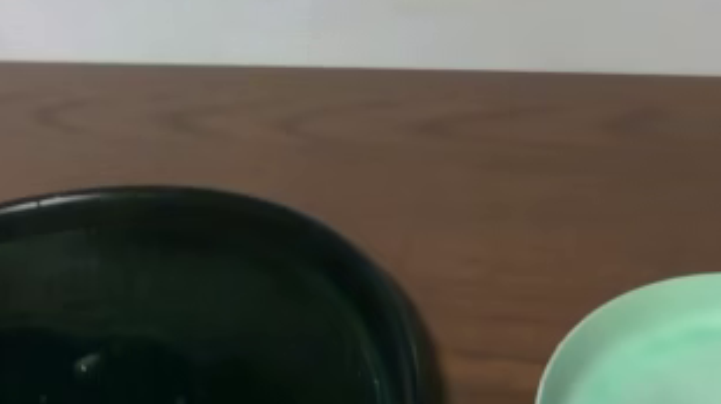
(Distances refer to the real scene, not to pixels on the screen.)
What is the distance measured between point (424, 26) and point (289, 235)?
0.256 metres

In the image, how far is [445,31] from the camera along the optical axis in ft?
1.939

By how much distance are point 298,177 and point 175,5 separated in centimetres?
24.6

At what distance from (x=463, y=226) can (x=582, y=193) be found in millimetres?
76

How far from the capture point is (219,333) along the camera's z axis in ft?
1.189

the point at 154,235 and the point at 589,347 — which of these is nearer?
the point at 589,347

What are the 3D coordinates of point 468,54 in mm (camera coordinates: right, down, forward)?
(87, -117, 595)

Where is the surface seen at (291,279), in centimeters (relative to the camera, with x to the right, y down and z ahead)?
(-3.3, 3.9, 38.8)

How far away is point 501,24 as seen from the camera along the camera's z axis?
0.575 m

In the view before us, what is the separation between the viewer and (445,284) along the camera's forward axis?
379 mm

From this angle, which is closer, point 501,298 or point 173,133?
point 501,298

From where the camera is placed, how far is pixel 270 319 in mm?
367

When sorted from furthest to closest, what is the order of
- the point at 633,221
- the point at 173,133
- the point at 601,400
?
1. the point at 173,133
2. the point at 633,221
3. the point at 601,400

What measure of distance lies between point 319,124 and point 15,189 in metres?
0.197

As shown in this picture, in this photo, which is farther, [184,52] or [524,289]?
[184,52]

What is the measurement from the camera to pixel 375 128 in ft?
1.733

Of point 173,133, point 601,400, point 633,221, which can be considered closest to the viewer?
point 601,400

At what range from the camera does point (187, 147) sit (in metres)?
0.533

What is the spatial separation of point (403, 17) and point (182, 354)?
0.341 metres

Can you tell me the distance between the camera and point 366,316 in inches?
13.99

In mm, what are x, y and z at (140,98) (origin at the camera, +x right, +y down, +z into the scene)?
(-167, -80, 613)

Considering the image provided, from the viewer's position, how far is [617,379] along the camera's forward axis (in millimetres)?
293

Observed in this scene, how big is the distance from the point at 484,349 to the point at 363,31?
1.136 ft
